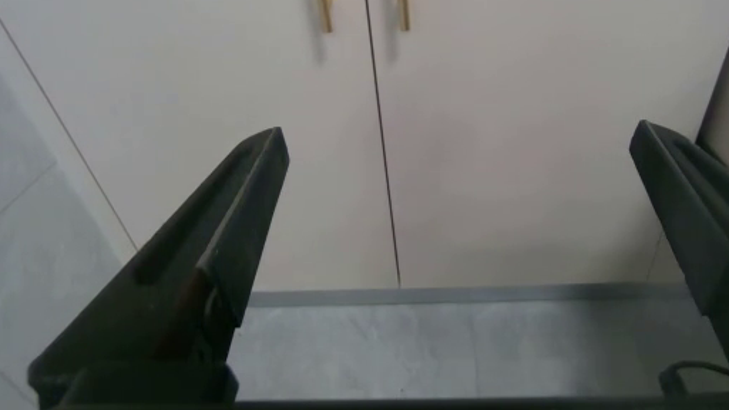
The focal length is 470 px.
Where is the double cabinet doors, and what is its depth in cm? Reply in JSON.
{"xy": [544, 84], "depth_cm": 54.0}
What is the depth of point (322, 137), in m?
0.58
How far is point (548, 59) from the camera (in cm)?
52.1
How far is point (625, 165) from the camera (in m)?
0.61
